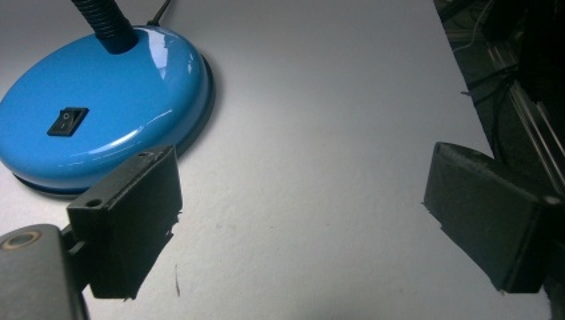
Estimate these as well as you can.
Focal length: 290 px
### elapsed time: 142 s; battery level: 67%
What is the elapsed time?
The elapsed time is 142 s.

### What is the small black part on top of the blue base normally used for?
It is normally used to turn a device on and off.

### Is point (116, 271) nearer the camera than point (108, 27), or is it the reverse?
point (116, 271)

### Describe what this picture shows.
Two dark gripper fingers are spread apart over a pale, flat surface, with a glossy blue round base that has a black switch and a black flexible neck at the upper left.

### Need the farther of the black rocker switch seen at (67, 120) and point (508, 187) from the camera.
black rocker switch seen at (67, 120)

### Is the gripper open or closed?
The gripper is open.

